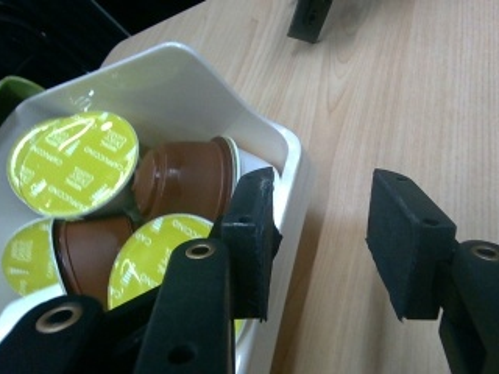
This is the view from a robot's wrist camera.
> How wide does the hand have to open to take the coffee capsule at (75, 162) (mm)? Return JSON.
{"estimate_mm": 59}
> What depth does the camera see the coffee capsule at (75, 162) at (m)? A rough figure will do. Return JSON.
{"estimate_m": 0.15}
